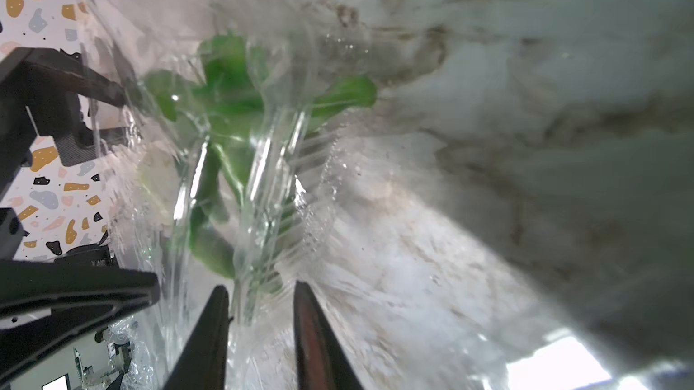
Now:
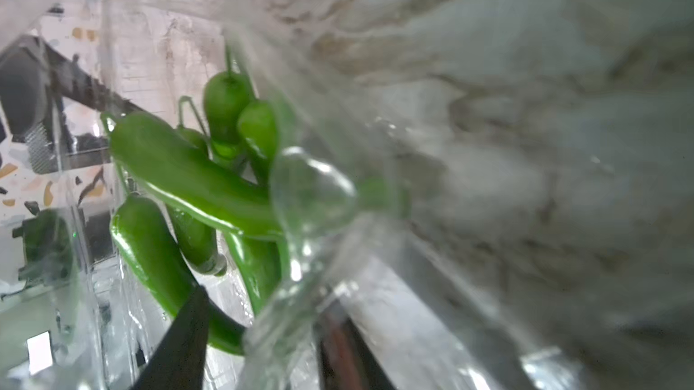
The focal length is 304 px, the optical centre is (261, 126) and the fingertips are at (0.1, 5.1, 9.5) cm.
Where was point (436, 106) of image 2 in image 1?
[426, 153]
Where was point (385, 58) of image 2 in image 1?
[384, 114]
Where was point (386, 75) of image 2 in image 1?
[386, 126]
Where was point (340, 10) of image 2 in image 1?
[344, 73]
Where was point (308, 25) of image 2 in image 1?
[320, 82]
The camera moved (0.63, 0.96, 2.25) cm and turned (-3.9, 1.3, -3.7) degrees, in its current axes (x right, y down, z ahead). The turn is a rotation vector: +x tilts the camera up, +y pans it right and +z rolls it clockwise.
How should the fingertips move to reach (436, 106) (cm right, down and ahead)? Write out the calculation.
In image 1: (426, 153)
Lens distortion: small, but non-square pixels can throw off triangulation
Estimated depth ~ 7.9 cm
Right of the camera = (x - centre x) * depth / focal length = (436 - 261) * 7.9 / 304 = 4.5 cm
Down from the camera = (y - centre y) * depth / focal length = (106 - 126) * 7.9 / 304 = -0.5 cm
Offset = (right, down, depth) - fingertips = (4.5, -0.5, 7.9) - (0.1, 5.1, 9.5) = (4.4, -5.6, -1.6) cm
Would closing now pinch that exact spot? no
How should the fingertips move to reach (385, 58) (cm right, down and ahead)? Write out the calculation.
In image 1: (384, 114)
Lens distortion: small, but non-square pixels can throw off triangulation
Estimated depth ~ 8.9 cm
Right of the camera ~ 3.6 cm
Down from the camera ~ -1.8 cm
Offset = (right, down, depth) - fingertips = (3.6, -1.8, 8.9) - (0.1, 5.1, 9.5) = (3.5, -6.9, -0.6) cm
Would closing now pinch that exact spot? no
